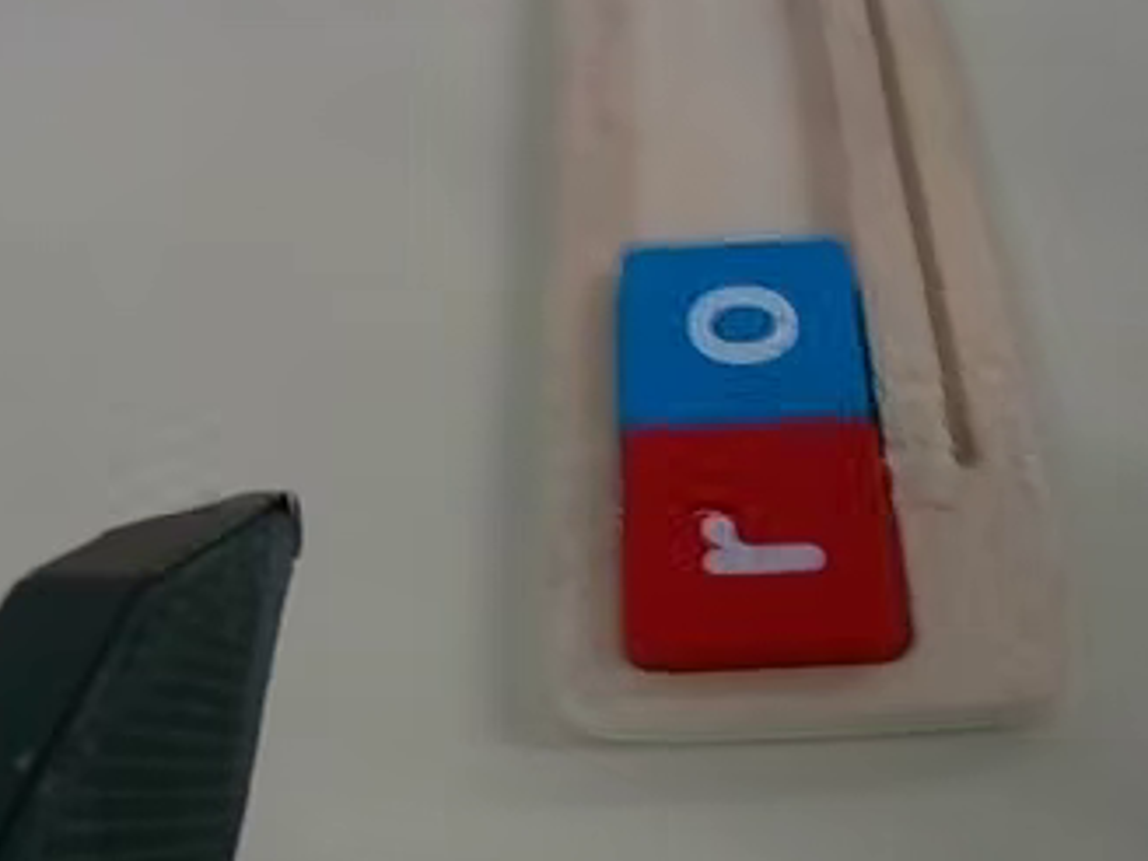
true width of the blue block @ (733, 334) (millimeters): 32
